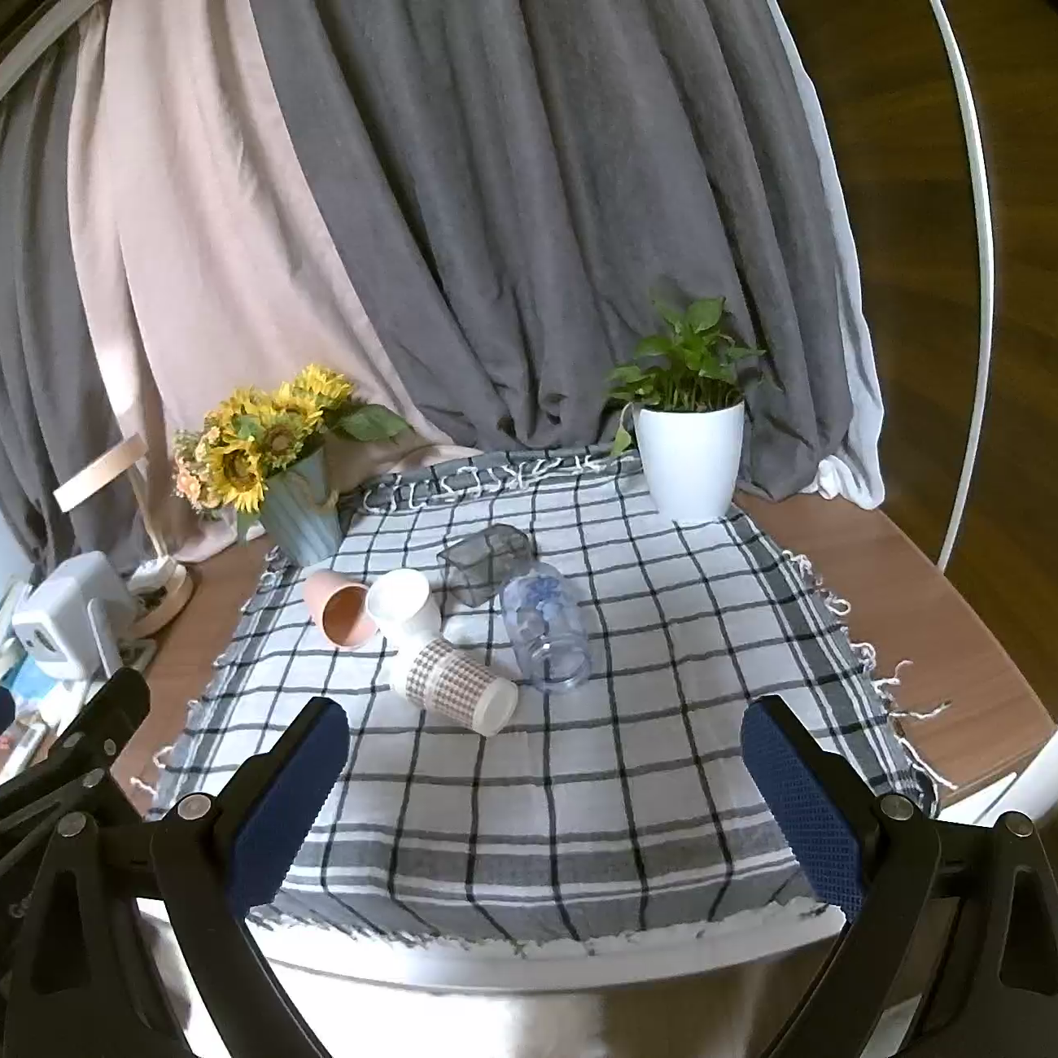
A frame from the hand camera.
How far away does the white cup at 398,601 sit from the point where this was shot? 0.476 m
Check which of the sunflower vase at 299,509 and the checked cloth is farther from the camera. the sunflower vase
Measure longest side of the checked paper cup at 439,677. 0.107 m
